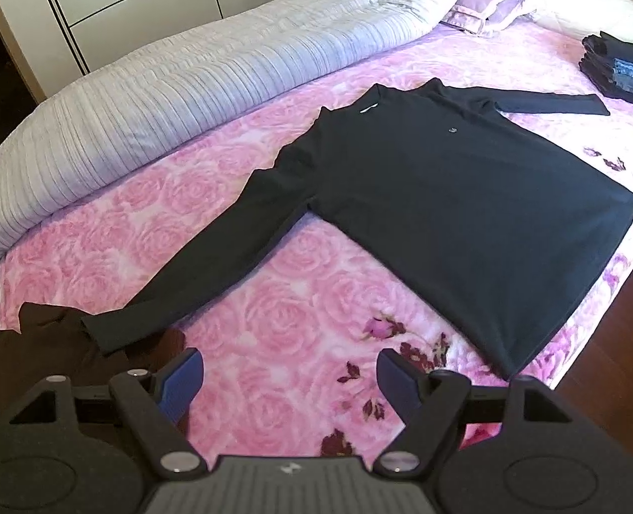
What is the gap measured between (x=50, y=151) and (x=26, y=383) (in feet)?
1.779

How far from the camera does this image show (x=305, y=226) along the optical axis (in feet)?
1.885

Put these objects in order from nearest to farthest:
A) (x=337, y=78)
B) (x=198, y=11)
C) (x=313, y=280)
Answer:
1. (x=313, y=280)
2. (x=337, y=78)
3. (x=198, y=11)

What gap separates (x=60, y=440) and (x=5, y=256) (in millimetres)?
898

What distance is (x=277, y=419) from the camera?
0.386m

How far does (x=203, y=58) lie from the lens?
2.714 feet

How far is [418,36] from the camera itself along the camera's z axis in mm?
988

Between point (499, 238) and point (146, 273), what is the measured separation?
0.548 metres

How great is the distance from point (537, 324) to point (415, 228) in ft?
0.721

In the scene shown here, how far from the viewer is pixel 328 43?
0.861m

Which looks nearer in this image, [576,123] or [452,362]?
[452,362]

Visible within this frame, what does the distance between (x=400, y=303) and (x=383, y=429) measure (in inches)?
6.15

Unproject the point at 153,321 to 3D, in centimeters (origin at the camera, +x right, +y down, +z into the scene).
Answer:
(-21.6, 8.5, 46.4)

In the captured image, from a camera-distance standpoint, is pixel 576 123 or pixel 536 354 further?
pixel 576 123

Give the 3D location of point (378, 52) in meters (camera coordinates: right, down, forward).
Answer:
(0.182, -0.585, 0.964)

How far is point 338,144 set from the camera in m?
0.695

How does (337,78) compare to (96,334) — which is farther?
(337,78)

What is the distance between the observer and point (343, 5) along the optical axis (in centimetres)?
100.7

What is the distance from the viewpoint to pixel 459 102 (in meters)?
0.733

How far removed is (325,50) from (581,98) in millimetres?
674

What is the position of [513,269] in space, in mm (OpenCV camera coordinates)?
(265, 14, 459)

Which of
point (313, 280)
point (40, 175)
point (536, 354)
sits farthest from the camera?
point (40, 175)

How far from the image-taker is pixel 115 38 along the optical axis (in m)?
1.600
